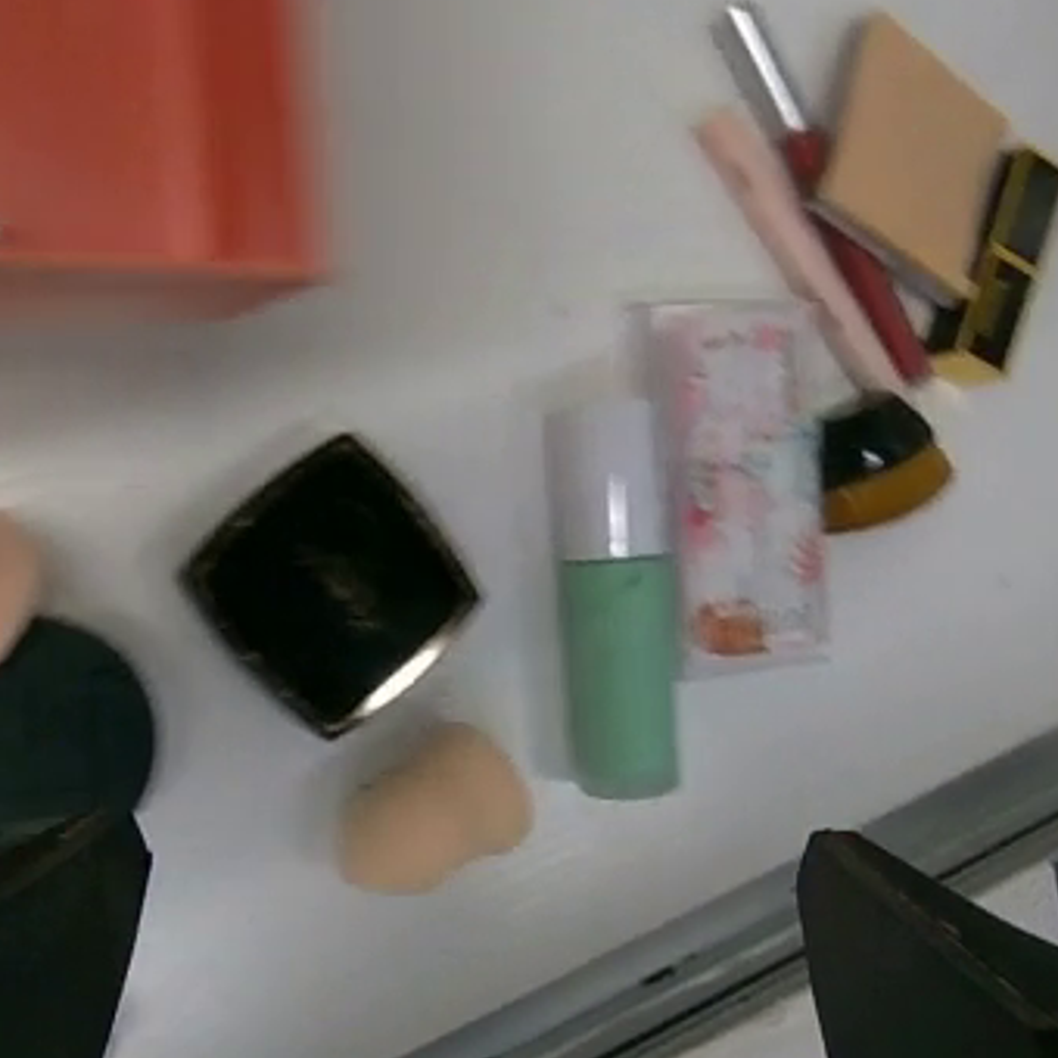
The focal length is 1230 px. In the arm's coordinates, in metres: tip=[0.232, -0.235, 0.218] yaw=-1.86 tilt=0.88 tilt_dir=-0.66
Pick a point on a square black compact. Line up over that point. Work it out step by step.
Square black compact: at (337, 589)
Going straight down, the gripper lands at: (203, 711)
Offset right in the image ≈ 0.034 m
Offset up in the image ≈ 0.034 m
Image right, in the arm's axes = (cos(yaw), sin(yaw)) = (cos(-1.86), sin(-1.86)) = (-0.285, -0.958)
Image up, in the arm's axes = (-sin(yaw), cos(yaw)) = (0.958, -0.285)
Move = offset right · image right + offset up · image up = 0.034 · (-0.285, -0.958) + 0.034 · (0.958, -0.285) = (0.023, -0.042) m
Target = tip + move = (0.232, -0.235) + (0.023, -0.042) = (0.255, -0.277) m
Length of the move = √(0.023² + (-0.042)²) = 0.048 m
Already lined up (within 0.02 m)? 0.048 ≥ 0.02, so no
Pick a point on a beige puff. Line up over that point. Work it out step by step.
Beige puff: at (455, 807)
Going straight down, the gripper lands at: (203, 711)
Offset right in the image ≈ 0.064 m
Offset up in the image ≈ -0.026 m
Image right, in the arm's axes = (cos(yaw), sin(yaw)) = (cos(-1.86), sin(-1.86)) = (-0.285, -0.958)
Image up, in the arm's axes = (-sin(yaw), cos(yaw)) = (0.958, -0.285)
Move = offset right · image right + offset up · image up = 0.064 · (-0.285, -0.958) + (-0.026) · (0.958, -0.285) = (-0.043, -0.054) m
Target = tip + move = (0.232, -0.235) + (-0.043, -0.054) = (0.189, -0.289) m
Length of the move = √((-0.043)² + (-0.054)²) = 0.069 m
Already lined up (within 0.02 m)? 0.069 ≥ 0.02, so no
